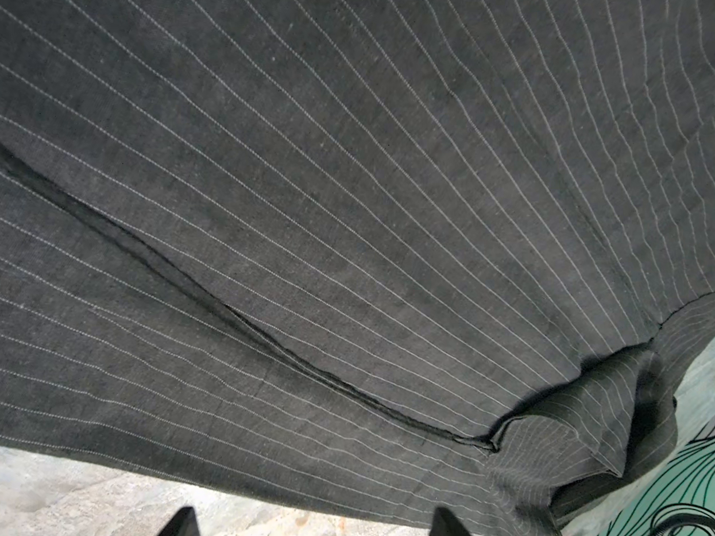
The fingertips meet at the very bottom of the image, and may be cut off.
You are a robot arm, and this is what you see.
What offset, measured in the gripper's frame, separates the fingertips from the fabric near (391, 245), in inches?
Right: 1.7 inches, up: 1.0 inches and forward: 4.9 inches.
